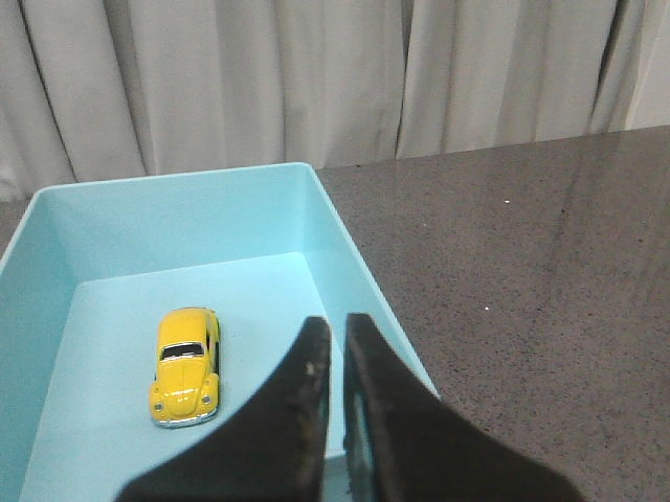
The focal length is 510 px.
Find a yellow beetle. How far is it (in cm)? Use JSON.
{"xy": [187, 367], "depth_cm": 36.6}
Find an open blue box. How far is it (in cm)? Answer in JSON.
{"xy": [351, 246], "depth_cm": 37.2}
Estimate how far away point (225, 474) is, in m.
0.06
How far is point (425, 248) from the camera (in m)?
0.56
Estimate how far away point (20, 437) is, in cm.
32.2
